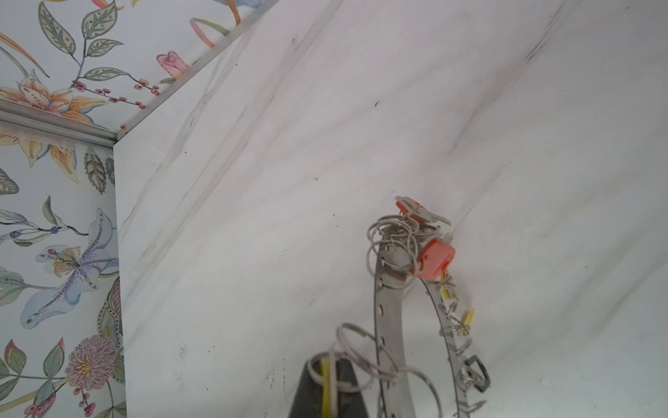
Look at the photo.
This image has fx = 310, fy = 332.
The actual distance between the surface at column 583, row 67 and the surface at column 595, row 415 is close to 269 mm.
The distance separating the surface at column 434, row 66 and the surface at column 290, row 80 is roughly 204 mm.
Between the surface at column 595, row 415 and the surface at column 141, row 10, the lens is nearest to the surface at column 595, row 415.
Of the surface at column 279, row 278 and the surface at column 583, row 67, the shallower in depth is the surface at column 583, row 67.
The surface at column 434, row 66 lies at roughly 338 mm from the camera.
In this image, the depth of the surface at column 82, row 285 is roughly 596 mm.
